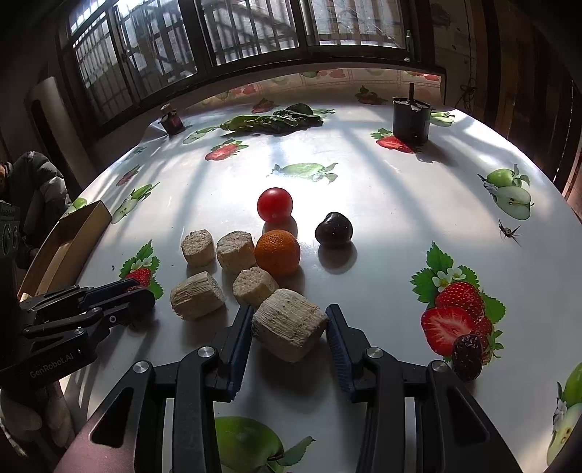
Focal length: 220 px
| Euclidean distance the cherry tomato @ (275,202) to the dark fruit @ (336,230) (metres) | 0.052 |
| the dark fruit @ (336,230) real width (metres) | 0.022 |
| the cherry tomato @ (275,202)_width (metres) | 0.027 |
| closer: the dark fruit @ (336,230) or the cherry tomato @ (275,202) | dark fruit |
